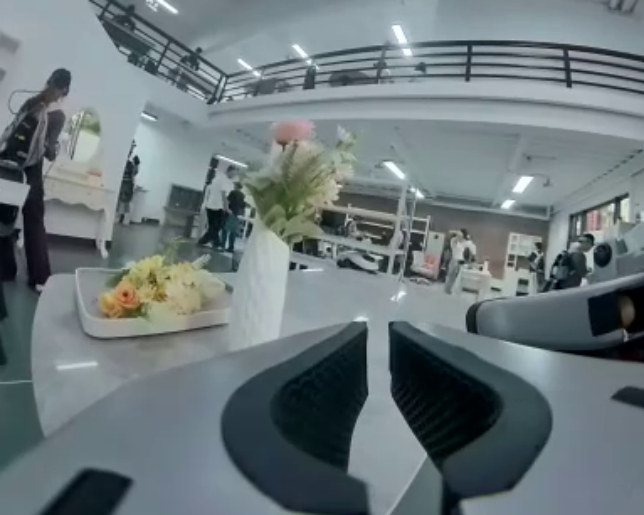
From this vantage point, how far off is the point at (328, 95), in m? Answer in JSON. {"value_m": 3.012}
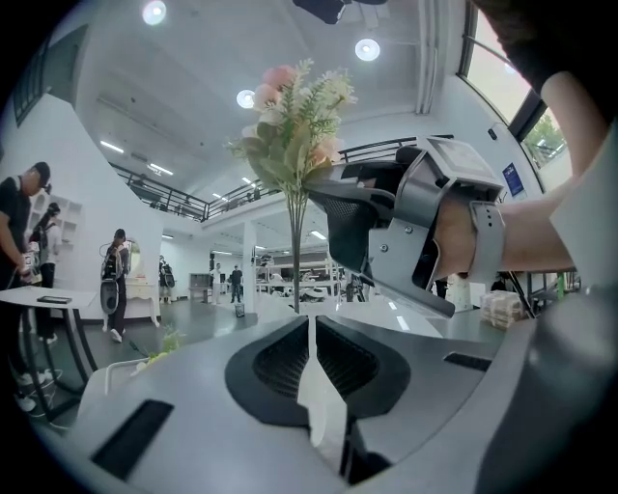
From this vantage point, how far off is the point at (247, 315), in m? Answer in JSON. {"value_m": 2.749}
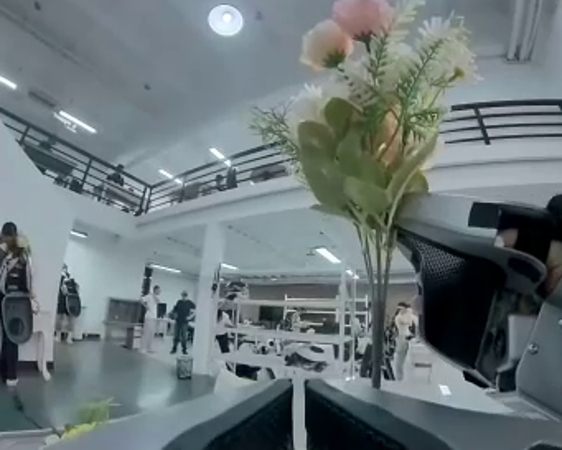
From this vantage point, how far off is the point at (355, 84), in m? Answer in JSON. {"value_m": 0.161}
